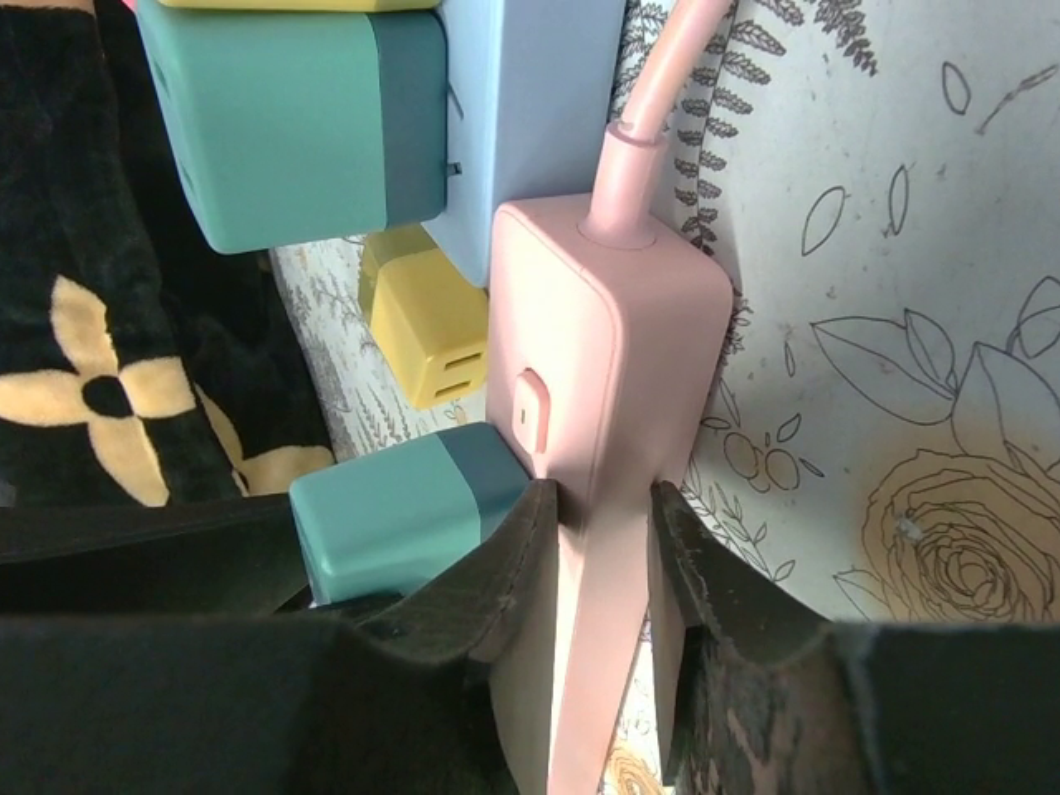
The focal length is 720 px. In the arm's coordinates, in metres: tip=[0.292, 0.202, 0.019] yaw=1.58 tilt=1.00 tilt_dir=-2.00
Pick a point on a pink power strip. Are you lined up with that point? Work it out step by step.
Pink power strip: at (611, 297)
Going straight down, the gripper lands at: (677, 463)
Offset right in the image: about 0.012 m (measured parallel to the ground, though from here the point appears left of the landing spot)
Offset up in the image: about 0.049 m
Image right, in the arm's axes = (cos(yaw), sin(yaw)) = (cos(1.58), sin(1.58)) = (-0.009, 1.000)
Image up, in the arm's axes = (-sin(yaw), cos(yaw)) = (-1.000, -0.009)
Move = offset right * image right + offset up * image up = 0.012 * (-0.009, 1.000) + 0.049 * (-1.000, -0.009) = (-0.049, 0.012) m
Target = tip + move = (0.292, 0.202) + (-0.049, 0.012) = (0.243, 0.214) m
Length of the move = sqrt((-0.049)^2 + 0.012^2) = 0.050 m
Lined up (within 0.02 m)? 0.050 >= 0.02, so no
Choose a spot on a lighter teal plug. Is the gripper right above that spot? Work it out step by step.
Lighter teal plug: at (401, 509)
Going straight down, the gripper lands at: (677, 463)
Offset right in the image: about -0.018 m
Offset up in the image: about 0.001 m
Image right, in the arm's axes = (cos(yaw), sin(yaw)) = (cos(1.58), sin(1.58)) = (-0.009, 1.000)
Image up, in the arm's axes = (-sin(yaw), cos(yaw)) = (-1.000, -0.009)
Move = offset right * image right + offset up * image up = -0.018 * (-0.009, 1.000) + 0.001 * (-1.000, -0.009) = (-0.001, -0.018) m
Target = tip + move = (0.292, 0.202) + (-0.001, -0.018) = (0.291, 0.184) m
Length of the move = sqrt((-0.001)^2 + (-0.018)^2) = 0.018 m
Lined up (within 0.02 m)? 0.018 < 0.02, so yes
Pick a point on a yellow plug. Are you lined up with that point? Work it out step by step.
Yellow plug: at (426, 305)
Going straight down, the gripper lands at: (677, 463)
Offset right in the image: about -0.085 m
Offset up in the image: about 0.015 m
Image right, in the arm's axes = (cos(yaw), sin(yaw)) = (cos(1.58), sin(1.58)) = (-0.009, 1.000)
Image up, in the arm's axes = (-sin(yaw), cos(yaw)) = (-1.000, -0.009)
Move = offset right * image right + offset up * image up = -0.085 * (-0.009, 1.000) + 0.015 * (-1.000, -0.009) = (-0.014, -0.085) m
Target = tip + move = (0.292, 0.202) + (-0.014, -0.085) = (0.278, 0.117) m
Length of the move = sqrt((-0.014)^2 + (-0.085)^2) = 0.086 m
Lined up (within 0.02 m)? 0.086 >= 0.02, so no
